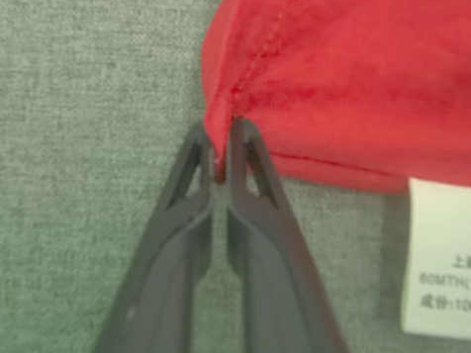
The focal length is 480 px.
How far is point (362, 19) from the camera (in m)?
0.126
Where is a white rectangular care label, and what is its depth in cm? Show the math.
Position in the image: (466, 255)
Edge pixels: (460, 338), (470, 188)
Size in the image = sqrt((470 - 460)^2 + (338 - 188)^2) = 150 px
True size: about 3.5 cm
Depth = focal length * true size / size in the image = 480 * 3.5 / 150 = 11.2 cm
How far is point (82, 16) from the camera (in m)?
0.116
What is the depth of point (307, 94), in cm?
11.7
